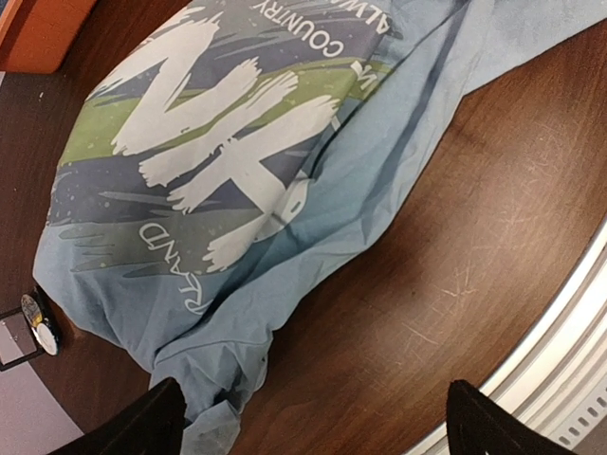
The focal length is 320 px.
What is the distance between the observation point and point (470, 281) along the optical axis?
182 millimetres

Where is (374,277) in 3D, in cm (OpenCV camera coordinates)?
(3.9, 2.5, 19.7)

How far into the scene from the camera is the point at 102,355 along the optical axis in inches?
10.59

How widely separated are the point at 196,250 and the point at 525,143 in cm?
21.1

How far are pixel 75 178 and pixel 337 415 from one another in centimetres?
24.6

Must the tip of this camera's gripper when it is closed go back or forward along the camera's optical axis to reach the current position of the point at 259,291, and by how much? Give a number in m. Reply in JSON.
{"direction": "forward", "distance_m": 0.074}

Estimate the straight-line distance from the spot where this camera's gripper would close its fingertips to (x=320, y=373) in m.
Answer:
0.128

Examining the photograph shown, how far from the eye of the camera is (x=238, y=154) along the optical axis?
16.8 cm

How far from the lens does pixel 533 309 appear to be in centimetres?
17.3

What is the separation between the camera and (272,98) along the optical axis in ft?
0.544

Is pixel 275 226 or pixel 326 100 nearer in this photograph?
pixel 326 100

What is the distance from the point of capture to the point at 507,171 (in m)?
0.170

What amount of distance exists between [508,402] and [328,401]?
13.5 cm

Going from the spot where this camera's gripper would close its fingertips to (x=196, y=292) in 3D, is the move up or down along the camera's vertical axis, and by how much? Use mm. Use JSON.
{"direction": "up", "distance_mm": 21}

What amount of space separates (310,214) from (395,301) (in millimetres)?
77

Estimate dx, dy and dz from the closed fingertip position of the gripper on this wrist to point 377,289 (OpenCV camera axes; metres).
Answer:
(0.040, -0.020, 0.104)

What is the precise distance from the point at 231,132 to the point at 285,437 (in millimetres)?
233

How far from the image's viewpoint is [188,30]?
17.4 cm

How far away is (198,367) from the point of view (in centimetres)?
15.7

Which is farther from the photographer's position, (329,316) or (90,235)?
(329,316)

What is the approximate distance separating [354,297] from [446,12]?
200 millimetres

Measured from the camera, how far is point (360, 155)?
0.175 meters

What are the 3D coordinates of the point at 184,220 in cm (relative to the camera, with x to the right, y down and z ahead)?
(-7.7, -1.0, 18.4)

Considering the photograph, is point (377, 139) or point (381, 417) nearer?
point (377, 139)

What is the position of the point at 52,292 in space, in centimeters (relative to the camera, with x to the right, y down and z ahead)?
(-17.3, 3.7, 16.3)
